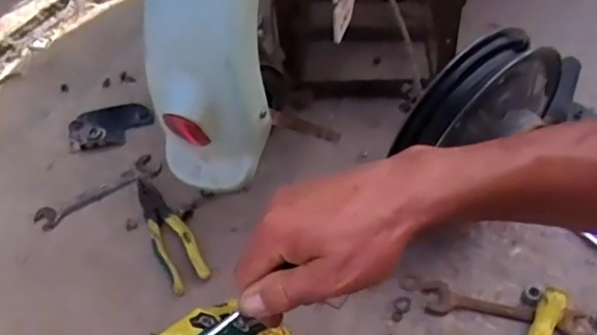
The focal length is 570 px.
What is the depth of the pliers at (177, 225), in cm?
80.4
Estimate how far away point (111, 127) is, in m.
0.924
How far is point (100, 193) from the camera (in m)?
0.848
